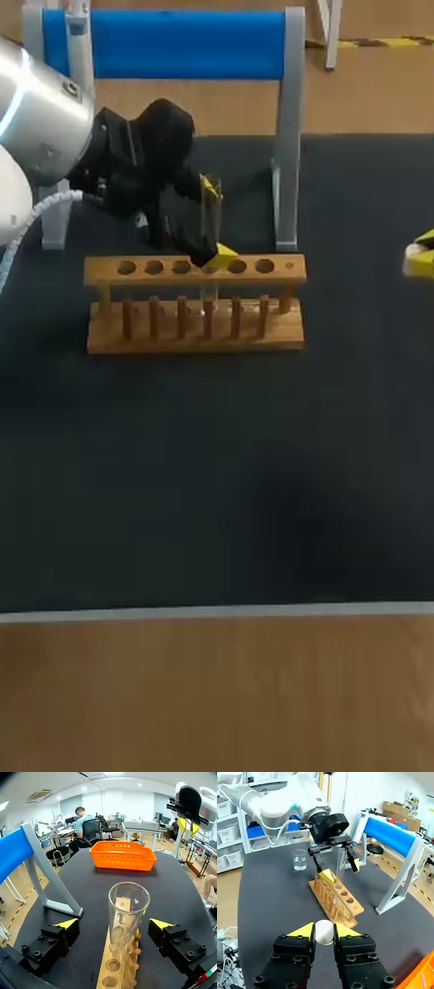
<question>Quick one: depth of pixel (x=223, y=923)? Measure in inches.</question>
<answer>Approx. 41 inches</answer>
<question>Pixel (x=266, y=839) or pixel (x=398, y=864), which one's closer?</question>
<answer>Pixel (x=266, y=839)</answer>
<question>Range to pixel (x=427, y=859)? Measure in inches.</question>
<answer>Approx. 93 inches</answer>
